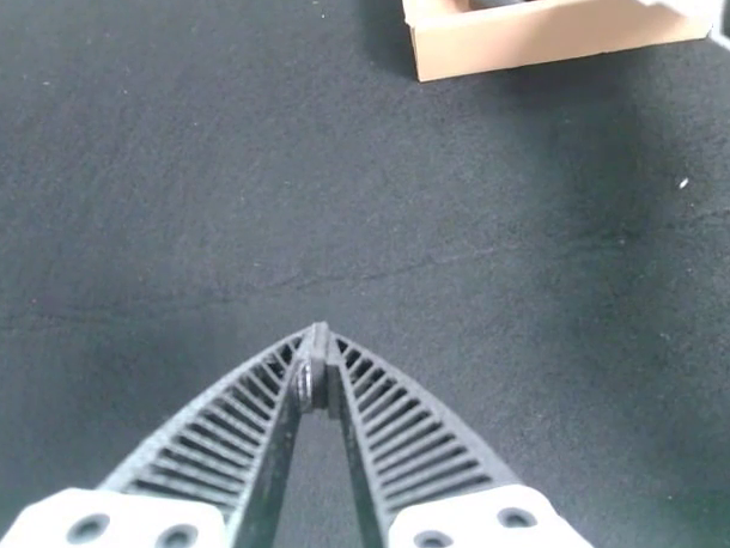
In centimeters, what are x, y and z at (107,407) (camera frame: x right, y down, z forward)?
(-12.8, 6.6, 27.0)

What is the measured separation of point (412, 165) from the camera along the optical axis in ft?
0.925

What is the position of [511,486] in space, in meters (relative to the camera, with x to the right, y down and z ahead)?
(0.022, 0.032, 0.082)

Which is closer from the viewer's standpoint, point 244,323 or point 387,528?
point 387,528

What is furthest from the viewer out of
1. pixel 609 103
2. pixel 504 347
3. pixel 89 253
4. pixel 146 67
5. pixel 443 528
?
pixel 146 67

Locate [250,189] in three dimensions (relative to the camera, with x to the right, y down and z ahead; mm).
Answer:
(-63, -46, 299)

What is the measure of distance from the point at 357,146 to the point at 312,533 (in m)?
0.191

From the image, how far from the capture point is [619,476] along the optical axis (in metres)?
0.212

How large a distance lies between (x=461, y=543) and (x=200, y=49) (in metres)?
0.347

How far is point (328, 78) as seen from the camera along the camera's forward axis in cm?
31.5

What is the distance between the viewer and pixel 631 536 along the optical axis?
0.669 ft

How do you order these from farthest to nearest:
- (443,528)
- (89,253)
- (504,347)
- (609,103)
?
1. (89,253)
2. (609,103)
3. (504,347)
4. (443,528)

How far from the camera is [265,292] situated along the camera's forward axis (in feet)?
0.900

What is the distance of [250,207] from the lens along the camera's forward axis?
0.966ft

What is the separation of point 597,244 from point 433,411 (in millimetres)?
178

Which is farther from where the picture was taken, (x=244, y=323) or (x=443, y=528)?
(x=244, y=323)

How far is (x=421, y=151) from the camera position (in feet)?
0.931

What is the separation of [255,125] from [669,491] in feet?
0.884

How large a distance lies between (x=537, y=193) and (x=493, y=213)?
0.076ft

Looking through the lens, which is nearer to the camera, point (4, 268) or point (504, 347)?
point (504, 347)

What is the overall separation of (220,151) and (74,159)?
0.097 meters

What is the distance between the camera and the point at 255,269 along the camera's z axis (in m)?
0.280

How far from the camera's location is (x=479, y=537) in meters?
0.072
